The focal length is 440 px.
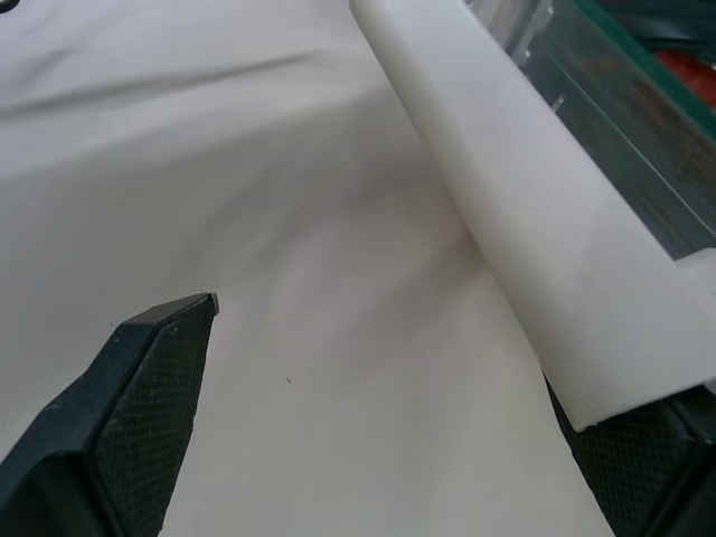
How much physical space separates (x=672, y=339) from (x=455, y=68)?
6.1 cm

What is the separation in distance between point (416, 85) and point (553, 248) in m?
0.045

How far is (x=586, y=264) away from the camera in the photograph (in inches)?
2.61

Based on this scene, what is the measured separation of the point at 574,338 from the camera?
2.58 inches

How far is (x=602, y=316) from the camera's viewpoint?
0.064m

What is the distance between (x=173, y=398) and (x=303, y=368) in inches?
3.97

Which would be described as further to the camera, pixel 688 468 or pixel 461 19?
pixel 461 19

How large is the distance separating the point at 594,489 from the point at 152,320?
7.9cm

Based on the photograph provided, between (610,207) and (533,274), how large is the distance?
0.016 metres

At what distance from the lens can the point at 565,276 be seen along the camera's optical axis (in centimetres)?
6.7

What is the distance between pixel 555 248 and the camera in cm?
6.9

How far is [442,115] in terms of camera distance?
86 mm

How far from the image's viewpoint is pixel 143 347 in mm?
68

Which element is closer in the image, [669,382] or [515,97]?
[669,382]

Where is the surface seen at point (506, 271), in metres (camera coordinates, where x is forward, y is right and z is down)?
(0.075, 0.026, 0.001)

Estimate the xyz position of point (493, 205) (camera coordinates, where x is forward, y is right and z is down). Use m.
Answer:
(0.076, 0.024, -0.011)

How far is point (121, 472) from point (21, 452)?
12 millimetres

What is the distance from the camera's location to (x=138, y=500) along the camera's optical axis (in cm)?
6.5

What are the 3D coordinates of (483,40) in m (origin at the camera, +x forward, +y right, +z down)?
(0.089, 0.027, -0.046)

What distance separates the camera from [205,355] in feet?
0.300
